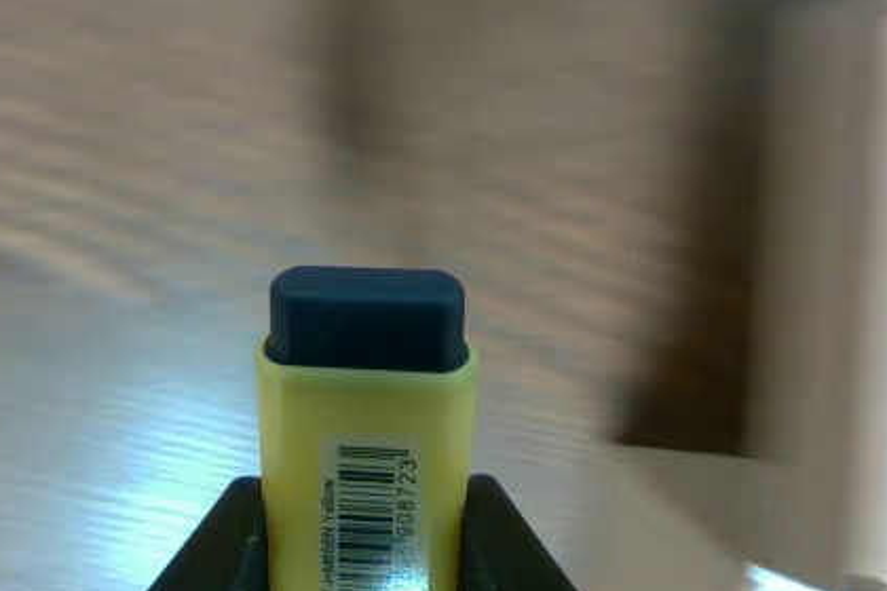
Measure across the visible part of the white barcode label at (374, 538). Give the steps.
Physical size ≈ 1.3 cm
Endpoints: (322, 538), (427, 538)
Size in pixels = 427 - 322 = 105 px
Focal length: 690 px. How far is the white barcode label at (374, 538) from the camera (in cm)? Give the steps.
Distance from the camera = focal length · physical size / size in pixels = 690 · 1.3 / 105 = 8.5 cm
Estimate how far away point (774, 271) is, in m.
0.254
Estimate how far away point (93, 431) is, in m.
0.243
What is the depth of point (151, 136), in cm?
23.5
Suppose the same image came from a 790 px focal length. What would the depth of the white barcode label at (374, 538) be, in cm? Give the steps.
Distance from the camera = focal length · physical size / size in pixels = 790 · 1.3 / 105 = 9.8 cm
